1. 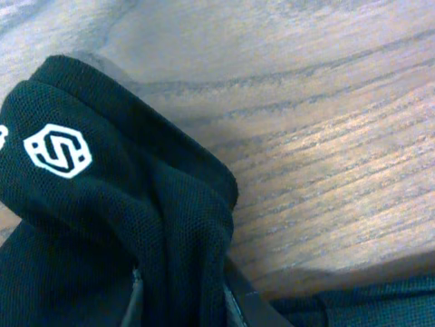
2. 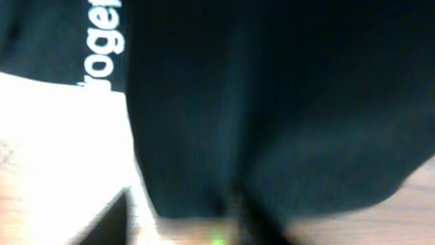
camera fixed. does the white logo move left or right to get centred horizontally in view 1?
right
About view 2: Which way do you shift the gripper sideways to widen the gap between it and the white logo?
right
